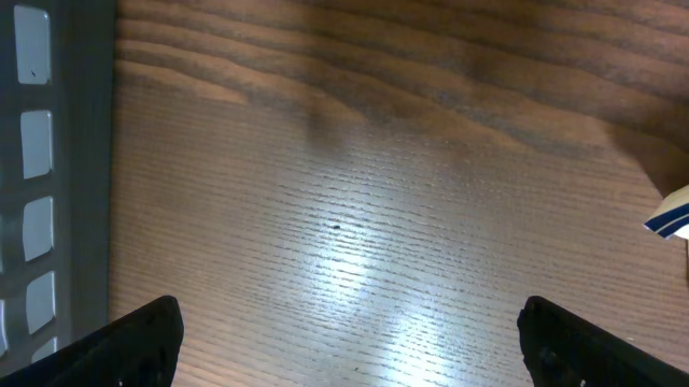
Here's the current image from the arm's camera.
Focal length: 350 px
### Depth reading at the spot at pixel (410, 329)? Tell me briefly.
18.8 centimeters or so.

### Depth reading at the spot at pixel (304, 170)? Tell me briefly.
17.6 centimeters or so.

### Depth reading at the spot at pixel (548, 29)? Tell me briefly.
14.6 centimeters or so.

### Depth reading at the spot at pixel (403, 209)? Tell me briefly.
17.3 centimeters or so.

